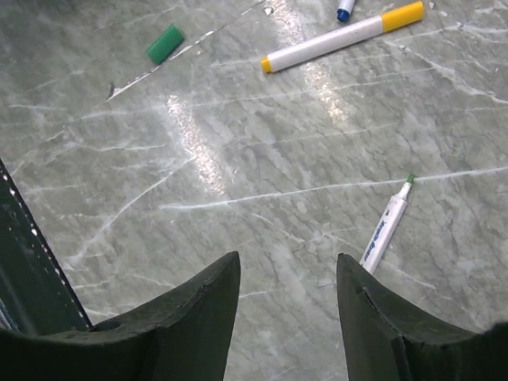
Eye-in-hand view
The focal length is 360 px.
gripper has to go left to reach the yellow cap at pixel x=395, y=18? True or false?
false

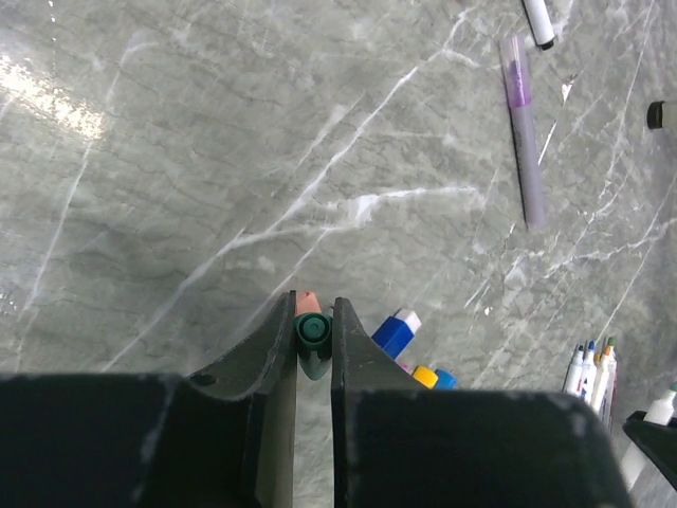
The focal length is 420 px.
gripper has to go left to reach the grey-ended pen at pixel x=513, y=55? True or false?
false

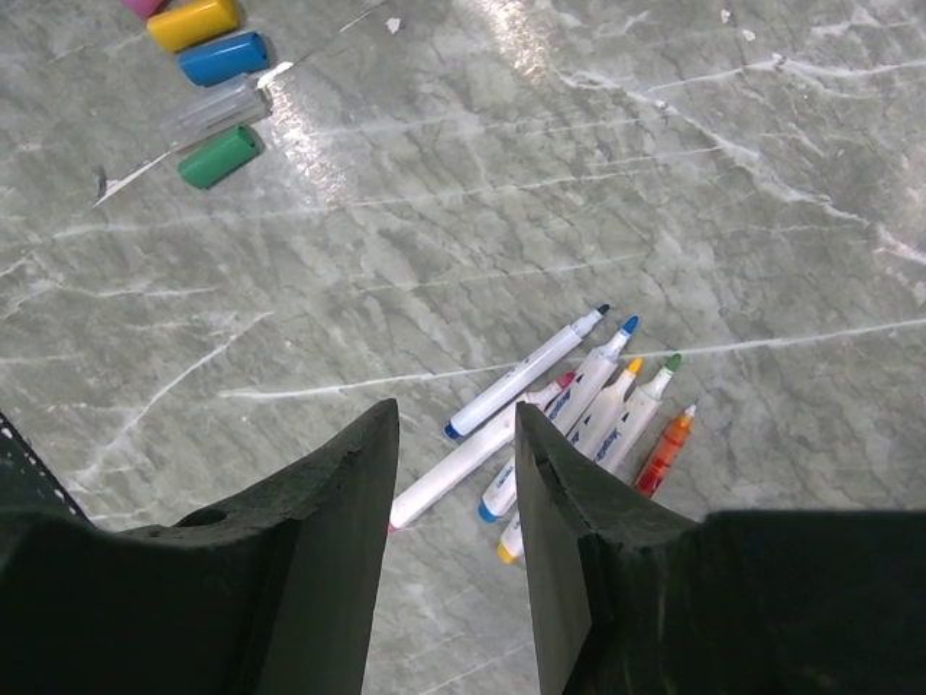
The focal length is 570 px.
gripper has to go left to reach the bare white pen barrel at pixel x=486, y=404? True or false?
false

